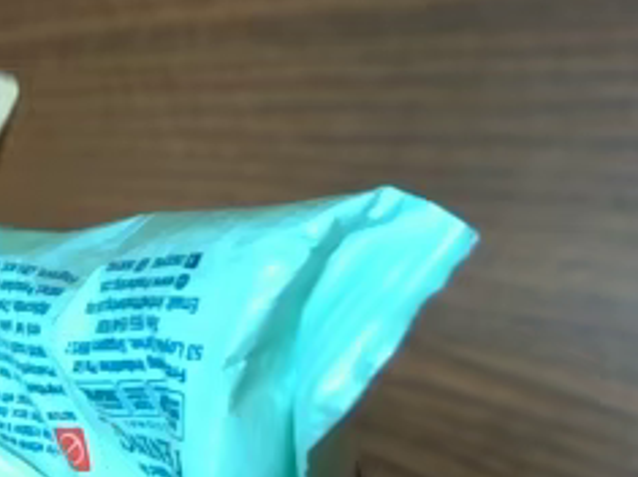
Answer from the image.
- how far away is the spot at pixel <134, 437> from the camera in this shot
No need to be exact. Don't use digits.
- ten centimetres
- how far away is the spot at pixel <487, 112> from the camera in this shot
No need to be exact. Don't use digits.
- twenty-six centimetres
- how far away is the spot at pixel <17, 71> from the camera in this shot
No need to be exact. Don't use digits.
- thirty-three centimetres
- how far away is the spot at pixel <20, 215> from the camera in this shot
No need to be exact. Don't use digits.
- thirty-two centimetres
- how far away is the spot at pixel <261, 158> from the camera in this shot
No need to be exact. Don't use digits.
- twenty-eight centimetres
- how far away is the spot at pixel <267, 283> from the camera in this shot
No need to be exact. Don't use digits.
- nine centimetres
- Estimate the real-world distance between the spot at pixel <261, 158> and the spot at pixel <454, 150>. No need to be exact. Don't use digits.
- six centimetres
